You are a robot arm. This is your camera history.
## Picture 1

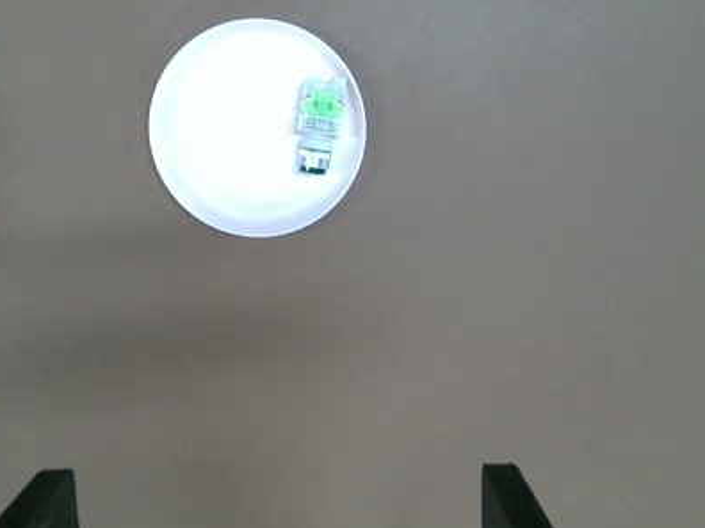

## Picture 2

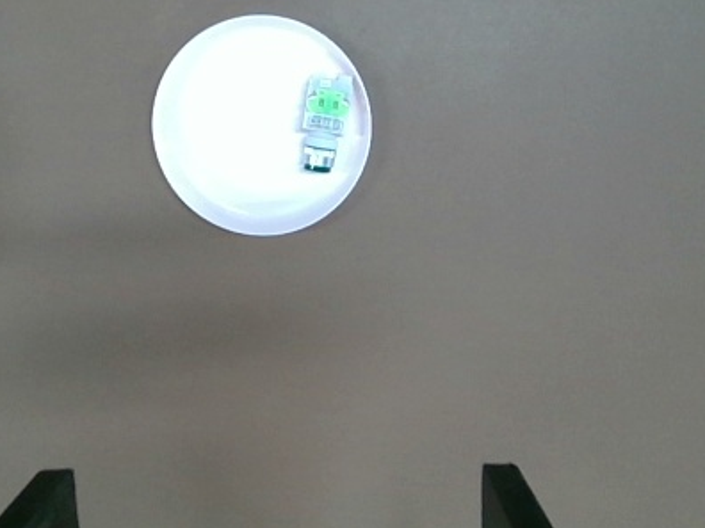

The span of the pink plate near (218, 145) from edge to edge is 184 mm.
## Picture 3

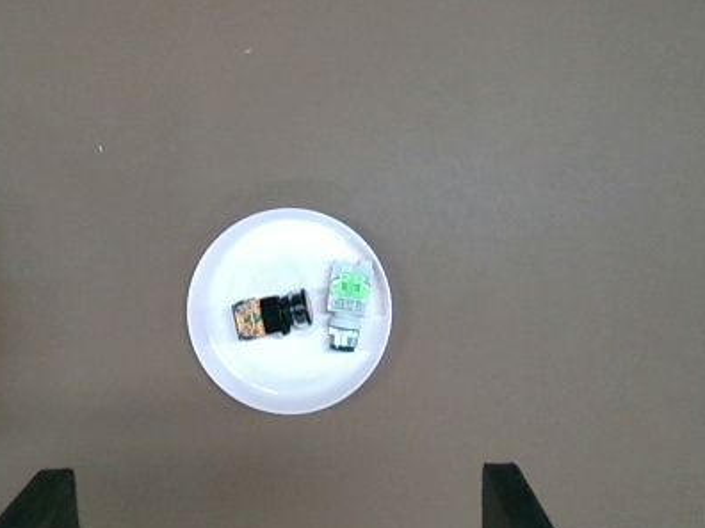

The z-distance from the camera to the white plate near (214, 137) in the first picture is 598 mm.
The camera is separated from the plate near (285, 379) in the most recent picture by 629 mm.
